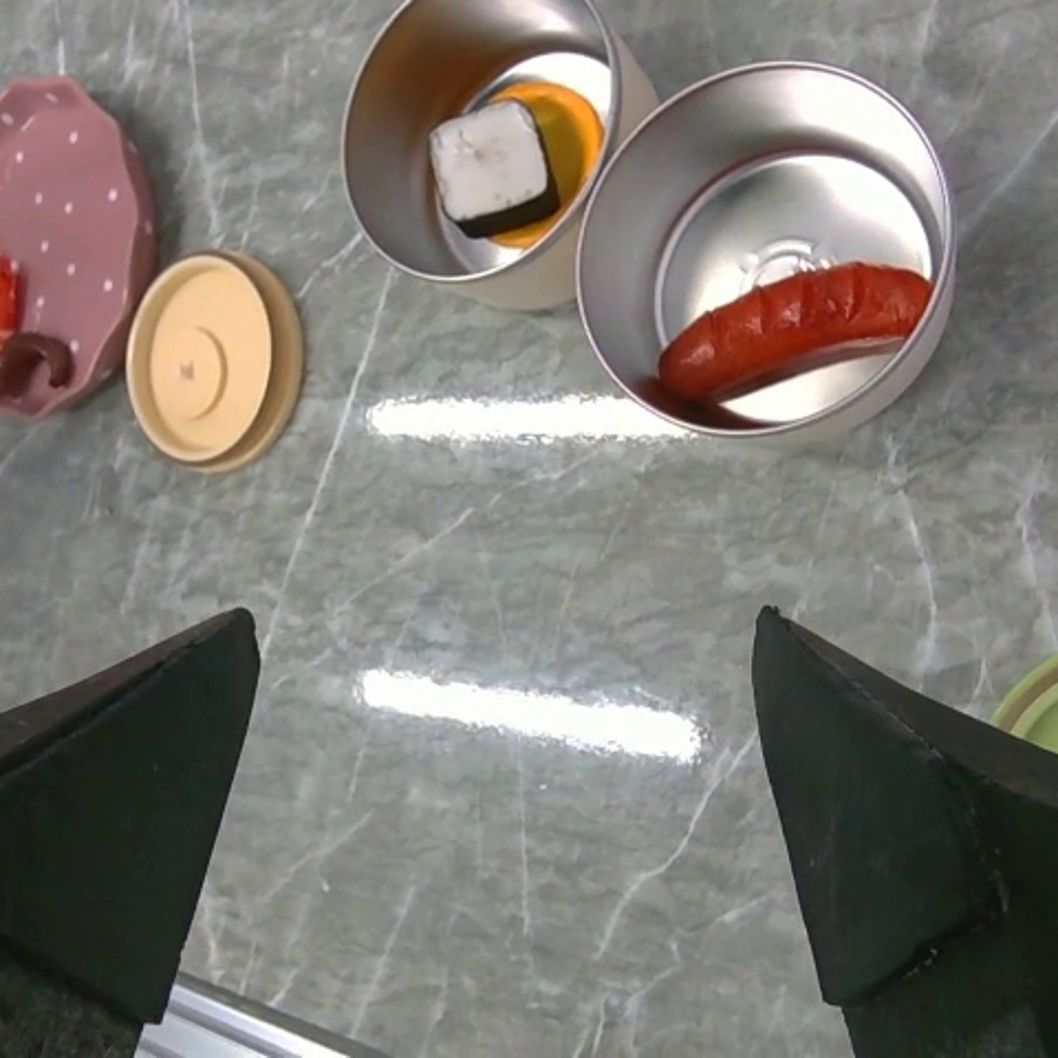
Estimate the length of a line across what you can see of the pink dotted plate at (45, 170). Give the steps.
True span ≈ 19.0 cm
Opposite edges: (41, 80), (41, 415)
Apparent span = 415 - 80 = 335 px
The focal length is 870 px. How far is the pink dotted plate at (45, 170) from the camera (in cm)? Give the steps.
Distance from the camera = focal length × true span / apparent span = 870 × 19.0 / 335 = 49.3 cm
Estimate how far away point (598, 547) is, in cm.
36.1
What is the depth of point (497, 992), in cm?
38.7
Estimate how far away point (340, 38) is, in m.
0.418
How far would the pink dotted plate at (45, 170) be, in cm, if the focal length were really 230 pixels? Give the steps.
Distance from the camera = focal length × true span / apparent span = 230 × 19.0 / 335 = 13.0 cm
